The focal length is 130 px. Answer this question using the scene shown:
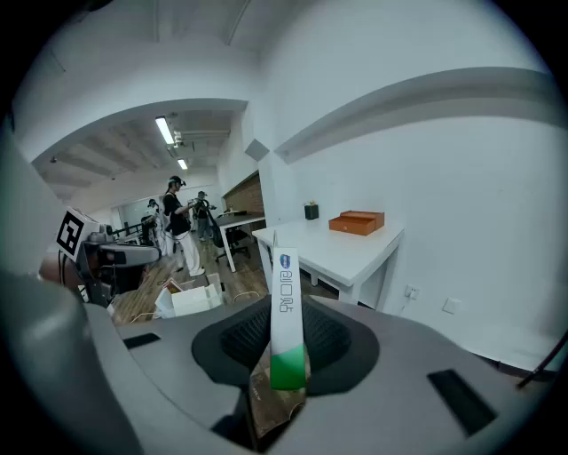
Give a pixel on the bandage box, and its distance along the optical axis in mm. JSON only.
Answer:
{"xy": [286, 313], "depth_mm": 93}

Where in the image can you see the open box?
(358, 222)

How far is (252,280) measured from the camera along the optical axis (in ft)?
5.930

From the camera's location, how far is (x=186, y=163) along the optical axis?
4797 millimetres

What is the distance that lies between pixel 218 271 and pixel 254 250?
952 mm

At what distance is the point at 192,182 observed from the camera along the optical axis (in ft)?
16.698

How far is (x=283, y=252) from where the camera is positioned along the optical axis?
0.411ft

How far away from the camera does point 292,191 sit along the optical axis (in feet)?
4.992

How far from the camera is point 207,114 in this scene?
2459 millimetres

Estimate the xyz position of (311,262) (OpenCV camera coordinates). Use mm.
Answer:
(93, 122, 466)

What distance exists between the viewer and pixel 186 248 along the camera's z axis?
1.999 m

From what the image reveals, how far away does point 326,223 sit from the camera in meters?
0.986

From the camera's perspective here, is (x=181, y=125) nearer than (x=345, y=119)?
No

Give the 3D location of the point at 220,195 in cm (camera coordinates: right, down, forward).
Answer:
(-295.3, -148.4, 571.3)

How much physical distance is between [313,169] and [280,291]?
1239 millimetres

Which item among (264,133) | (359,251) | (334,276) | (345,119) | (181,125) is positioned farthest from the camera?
(181,125)

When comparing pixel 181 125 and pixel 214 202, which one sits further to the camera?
pixel 214 202

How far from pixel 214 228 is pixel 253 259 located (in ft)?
2.991

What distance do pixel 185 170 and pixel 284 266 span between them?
22.906ft
